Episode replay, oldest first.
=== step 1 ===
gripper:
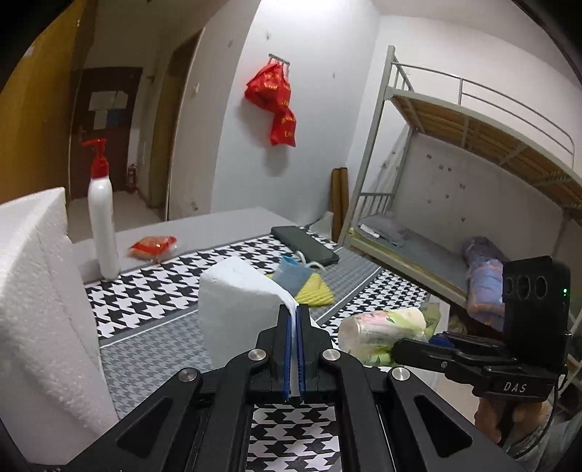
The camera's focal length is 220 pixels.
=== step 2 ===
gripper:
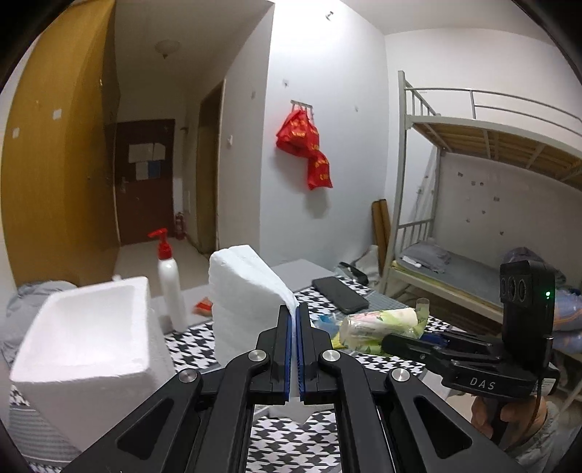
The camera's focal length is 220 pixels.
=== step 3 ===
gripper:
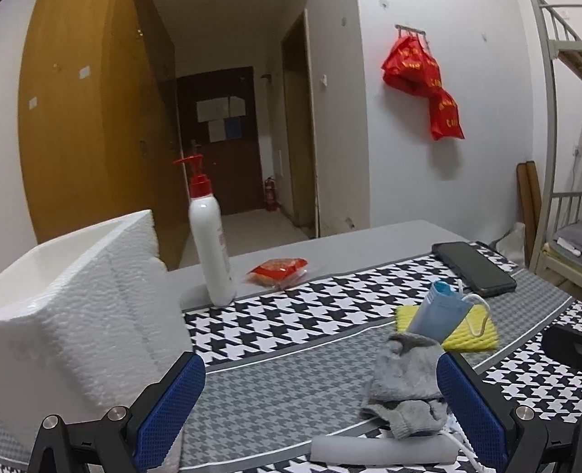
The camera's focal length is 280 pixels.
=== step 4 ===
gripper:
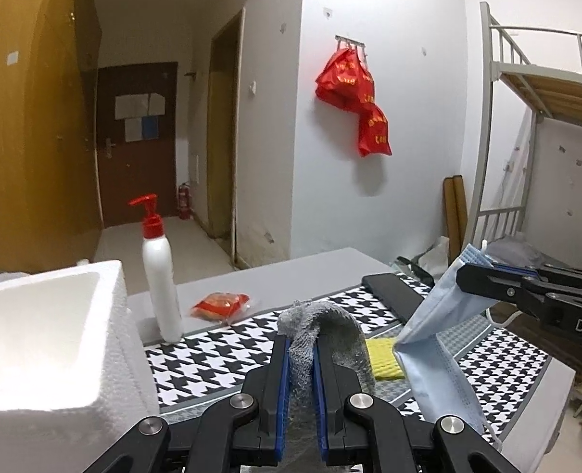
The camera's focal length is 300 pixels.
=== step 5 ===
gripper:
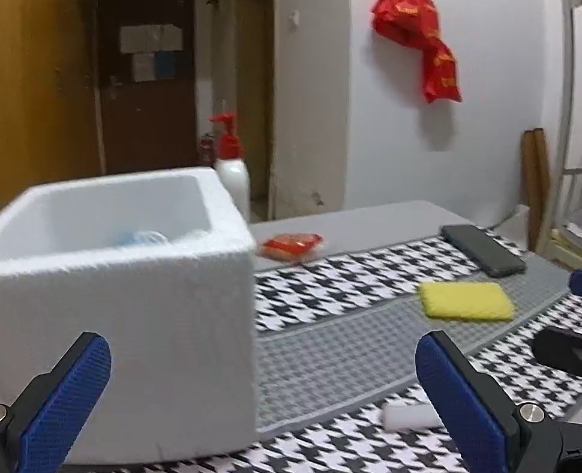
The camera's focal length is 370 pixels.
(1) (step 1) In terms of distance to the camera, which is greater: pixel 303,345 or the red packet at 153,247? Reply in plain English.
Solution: From the camera's viewpoint, the farther of pixel 303,345 and the red packet at 153,247 is the red packet at 153,247.
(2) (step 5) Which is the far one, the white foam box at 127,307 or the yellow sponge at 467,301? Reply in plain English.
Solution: Of the white foam box at 127,307 and the yellow sponge at 467,301, the camera is farther from the yellow sponge.
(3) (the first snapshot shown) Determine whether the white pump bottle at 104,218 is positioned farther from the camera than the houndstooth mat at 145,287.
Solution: No.
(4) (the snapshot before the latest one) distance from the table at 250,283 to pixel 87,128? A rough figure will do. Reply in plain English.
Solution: The direct distance between the table at 250,283 and pixel 87,128 works out to 308 centimetres.
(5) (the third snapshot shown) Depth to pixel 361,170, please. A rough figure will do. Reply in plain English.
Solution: Seen from the camera, pixel 361,170 lies at a depth of 142 centimetres.
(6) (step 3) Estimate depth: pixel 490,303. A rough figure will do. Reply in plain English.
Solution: The estimated depth of pixel 490,303 from the camera is 29 centimetres.
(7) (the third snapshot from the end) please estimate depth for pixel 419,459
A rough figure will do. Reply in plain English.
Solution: The distance between the lens and pixel 419,459 is 13 centimetres.
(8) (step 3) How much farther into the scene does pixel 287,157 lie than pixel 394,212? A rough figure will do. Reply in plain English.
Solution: The front-to-back separation from pixel 394,212 back to pixel 287,157 is 146 centimetres.
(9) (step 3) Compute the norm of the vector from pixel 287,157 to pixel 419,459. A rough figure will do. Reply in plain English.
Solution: The segment joining pixel 287,157 and pixel 419,459 has a length of 295 centimetres.
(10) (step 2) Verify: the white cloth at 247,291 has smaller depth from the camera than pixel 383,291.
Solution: Yes.
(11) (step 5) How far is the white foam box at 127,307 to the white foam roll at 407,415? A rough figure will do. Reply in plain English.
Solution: The white foam box at 127,307 and the white foam roll at 407,415 sit about 22 centimetres from each other.
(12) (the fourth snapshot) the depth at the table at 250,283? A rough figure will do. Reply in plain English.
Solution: In camera coordinates, the table at 250,283 has a depth of 55 centimetres.
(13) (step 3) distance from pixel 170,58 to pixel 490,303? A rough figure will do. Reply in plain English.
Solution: The actual distance between pixel 170,58 and pixel 490,303 is close to 378 centimetres.
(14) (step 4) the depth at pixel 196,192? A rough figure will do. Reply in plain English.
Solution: The image puts pixel 196,192 at a depth of 330 centimetres.
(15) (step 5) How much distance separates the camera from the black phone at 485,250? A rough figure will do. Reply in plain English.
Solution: The estimated depth of the black phone at 485,250 from the camera is 52 centimetres.
